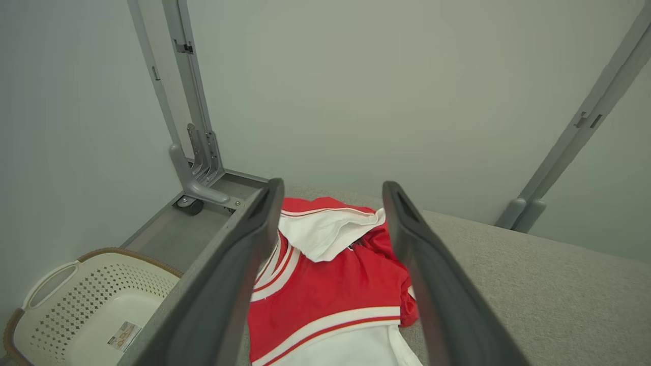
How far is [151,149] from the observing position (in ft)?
1.911

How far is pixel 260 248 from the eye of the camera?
0.083 meters

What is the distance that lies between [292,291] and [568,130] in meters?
0.658

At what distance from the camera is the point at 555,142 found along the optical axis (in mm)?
533

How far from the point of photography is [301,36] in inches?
20.07

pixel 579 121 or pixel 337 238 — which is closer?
pixel 337 238

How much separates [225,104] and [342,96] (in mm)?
324

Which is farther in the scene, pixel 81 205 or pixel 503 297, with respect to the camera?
pixel 81 205

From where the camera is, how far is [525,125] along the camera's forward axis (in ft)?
1.732

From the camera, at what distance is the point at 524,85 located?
47.8 centimetres

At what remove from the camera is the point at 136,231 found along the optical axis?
59.4cm

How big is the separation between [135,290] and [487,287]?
670 mm

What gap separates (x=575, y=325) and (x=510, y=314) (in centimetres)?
7.9

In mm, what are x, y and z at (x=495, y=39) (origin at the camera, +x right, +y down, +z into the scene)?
(310, -250, 436)

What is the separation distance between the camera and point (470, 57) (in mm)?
463

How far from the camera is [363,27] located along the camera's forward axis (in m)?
0.464

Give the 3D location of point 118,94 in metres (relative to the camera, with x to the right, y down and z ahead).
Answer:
(-0.414, -0.164, 0.479)

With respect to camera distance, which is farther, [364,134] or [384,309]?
[364,134]

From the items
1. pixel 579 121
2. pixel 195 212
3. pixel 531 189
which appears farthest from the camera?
pixel 195 212

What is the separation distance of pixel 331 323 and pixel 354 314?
0.071 feet

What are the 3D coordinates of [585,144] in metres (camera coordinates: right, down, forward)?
(0.579, -0.071, 0.520)

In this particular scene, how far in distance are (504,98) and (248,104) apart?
59.1 centimetres

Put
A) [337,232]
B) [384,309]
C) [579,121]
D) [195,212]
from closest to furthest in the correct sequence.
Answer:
[384,309] → [337,232] → [579,121] → [195,212]
